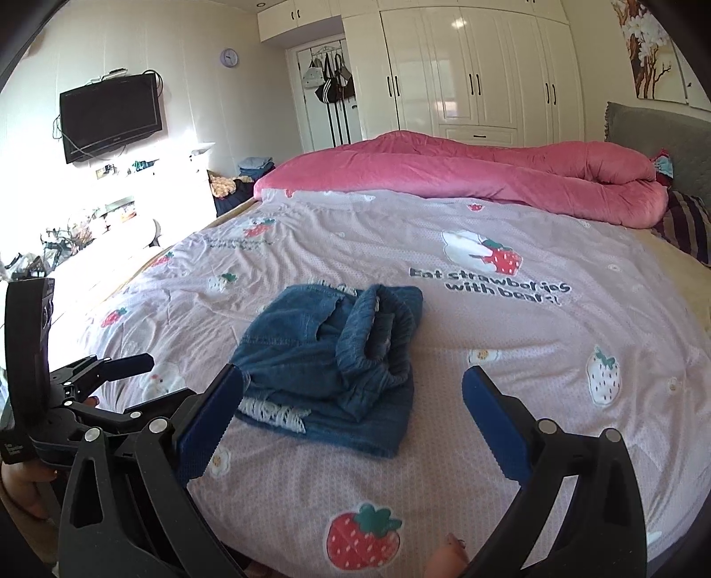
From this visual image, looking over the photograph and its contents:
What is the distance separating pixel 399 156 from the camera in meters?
0.779

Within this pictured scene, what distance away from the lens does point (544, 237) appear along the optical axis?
0.439 m

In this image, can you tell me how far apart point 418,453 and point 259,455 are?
137 millimetres

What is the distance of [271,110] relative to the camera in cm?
245.7

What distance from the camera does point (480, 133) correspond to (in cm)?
206.6

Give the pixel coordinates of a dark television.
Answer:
(111,115)

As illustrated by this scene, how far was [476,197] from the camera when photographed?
0.656m

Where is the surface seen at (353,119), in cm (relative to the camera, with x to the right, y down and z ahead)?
(1.2, -210.8, 283.7)

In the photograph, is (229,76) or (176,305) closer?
(176,305)

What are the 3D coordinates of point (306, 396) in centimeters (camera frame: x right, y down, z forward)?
(-3.8, 8.4, 20.9)

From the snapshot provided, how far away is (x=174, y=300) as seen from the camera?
1.421 feet

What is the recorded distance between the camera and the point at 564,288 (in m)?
0.316

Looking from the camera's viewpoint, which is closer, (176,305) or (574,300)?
(574,300)

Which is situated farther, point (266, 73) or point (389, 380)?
point (266, 73)

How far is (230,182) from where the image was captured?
1694 mm

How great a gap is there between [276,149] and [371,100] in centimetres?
119.4

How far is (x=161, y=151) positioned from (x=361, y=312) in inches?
70.40

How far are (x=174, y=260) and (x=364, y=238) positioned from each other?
1.572 ft
